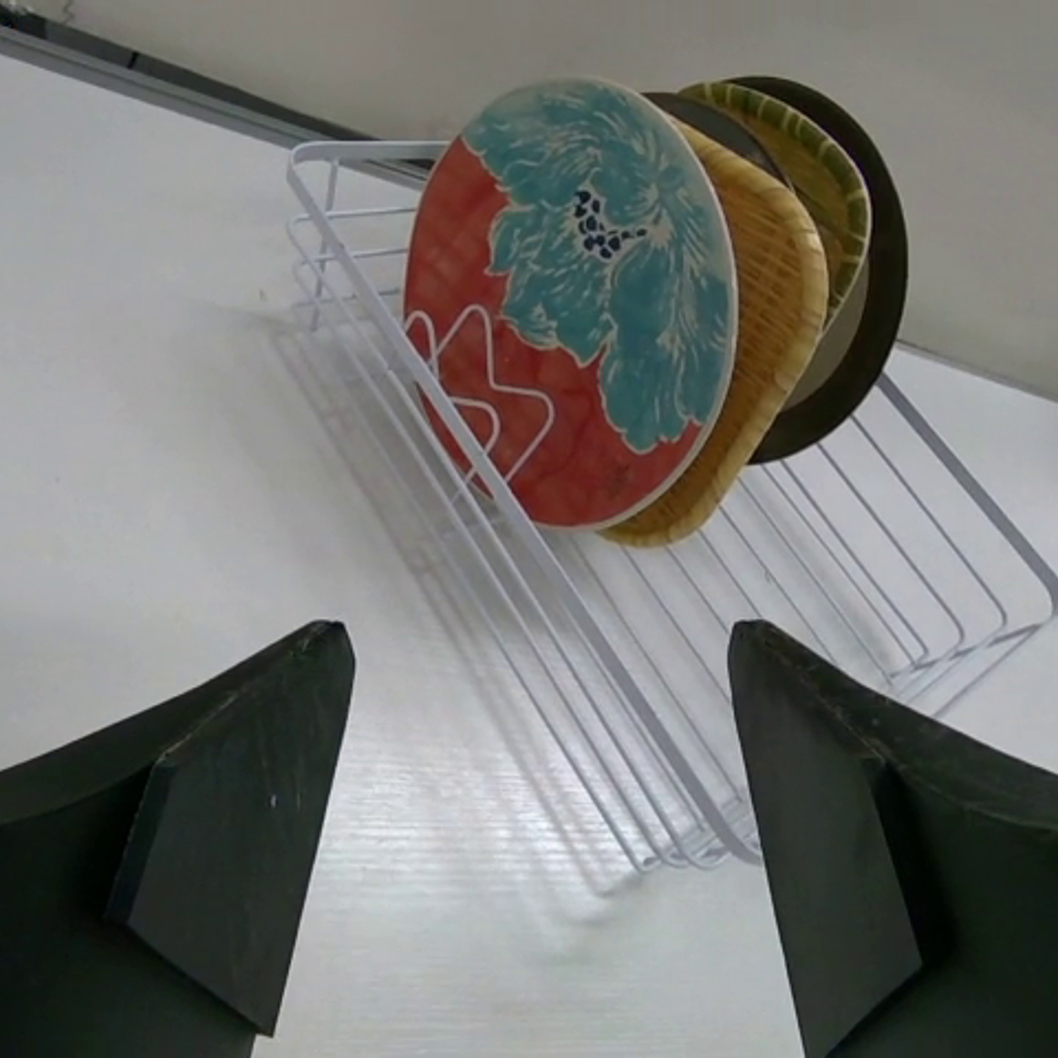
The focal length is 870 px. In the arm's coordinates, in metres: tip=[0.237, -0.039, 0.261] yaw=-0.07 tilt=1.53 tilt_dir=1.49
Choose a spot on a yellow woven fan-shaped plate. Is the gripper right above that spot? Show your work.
Yellow woven fan-shaped plate: pixel (781, 274)
Going straight down, the gripper lands at: (295, 941)
Gap right in the image ≈ 0.134 m
Gap up in the image ≈ 0.246 m
Image right, in the arm's axes = (cos(yaw), sin(yaw)) = (cos(-0.07), sin(-0.07)) = (0.998, -0.070)
Image up, in the arm's axes = (-sin(yaw), cos(yaw)) = (0.070, 0.998)
Move = gap right * image right + gap up * image up = 0.134 * (0.998, -0.070) + 0.246 * (0.070, 0.998) = (0.151, 0.236) m
Target = tip + move = (0.237, -0.039) + (0.151, 0.236) = (0.388, 0.197) m
Length of the move = sqrt(0.151^2 + 0.236^2) = 0.280 m
Lined up (within 0.02 m)? 0.280 >= 0.02, so no
